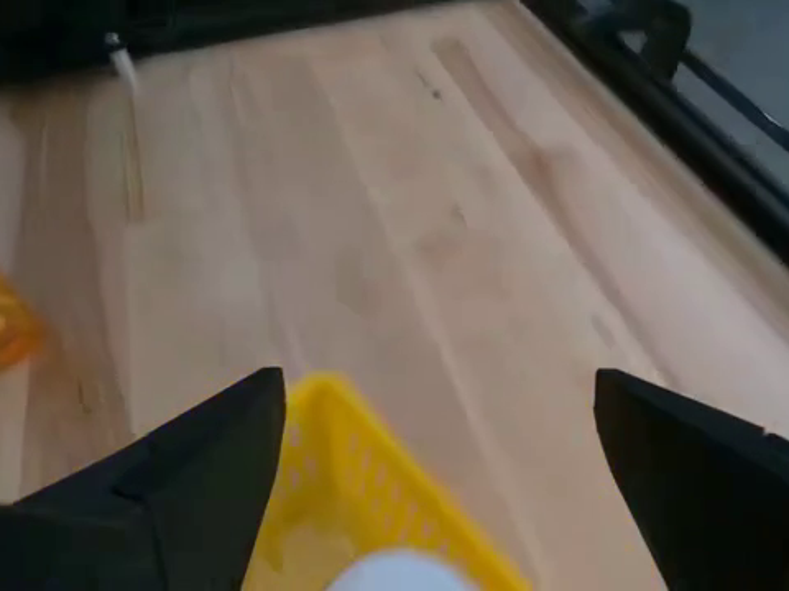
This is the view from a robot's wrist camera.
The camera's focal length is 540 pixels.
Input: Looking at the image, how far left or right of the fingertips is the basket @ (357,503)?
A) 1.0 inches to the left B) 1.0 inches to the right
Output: A)
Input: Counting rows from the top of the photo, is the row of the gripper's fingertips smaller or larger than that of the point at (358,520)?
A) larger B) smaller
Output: B)
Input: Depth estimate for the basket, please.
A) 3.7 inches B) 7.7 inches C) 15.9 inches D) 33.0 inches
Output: B)
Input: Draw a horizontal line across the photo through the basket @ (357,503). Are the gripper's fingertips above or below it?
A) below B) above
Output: B)
